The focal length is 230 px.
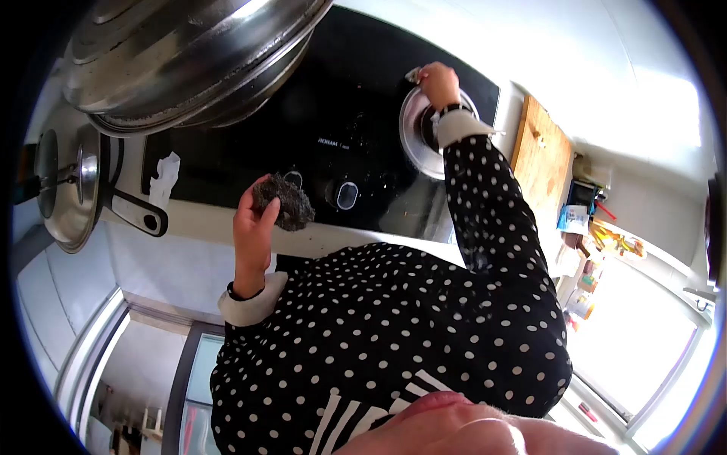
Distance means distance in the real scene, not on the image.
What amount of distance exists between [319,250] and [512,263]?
1.157 feet

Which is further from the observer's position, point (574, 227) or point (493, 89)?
point (574, 227)

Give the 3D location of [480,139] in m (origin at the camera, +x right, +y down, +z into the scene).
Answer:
(0.173, -0.141, 0.307)

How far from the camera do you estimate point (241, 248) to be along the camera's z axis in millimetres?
271

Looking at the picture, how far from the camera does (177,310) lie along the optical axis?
1.11 m

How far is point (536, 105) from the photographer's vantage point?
47.2 cm

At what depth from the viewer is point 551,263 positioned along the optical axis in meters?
0.87

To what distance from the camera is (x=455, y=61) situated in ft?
1.32

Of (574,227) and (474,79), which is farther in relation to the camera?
(574,227)

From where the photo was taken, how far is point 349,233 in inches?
18.45

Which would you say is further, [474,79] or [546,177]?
[546,177]

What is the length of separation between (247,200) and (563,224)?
109.0cm

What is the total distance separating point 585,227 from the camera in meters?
0.65

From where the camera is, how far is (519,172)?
526 mm

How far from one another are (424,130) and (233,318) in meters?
0.47

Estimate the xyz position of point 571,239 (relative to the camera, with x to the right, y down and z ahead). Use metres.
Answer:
(0.934, 0.033, 0.759)

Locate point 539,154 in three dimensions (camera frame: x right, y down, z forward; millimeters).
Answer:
(518, -234, 532)

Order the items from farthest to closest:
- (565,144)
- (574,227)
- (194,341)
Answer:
(194,341) > (574,227) > (565,144)

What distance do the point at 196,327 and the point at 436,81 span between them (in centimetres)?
182.1

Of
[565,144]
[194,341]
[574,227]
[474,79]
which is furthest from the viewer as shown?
[194,341]

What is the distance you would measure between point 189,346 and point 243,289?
4.568 feet

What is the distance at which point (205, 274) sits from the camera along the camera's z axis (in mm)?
1173

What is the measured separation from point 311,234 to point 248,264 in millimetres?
184
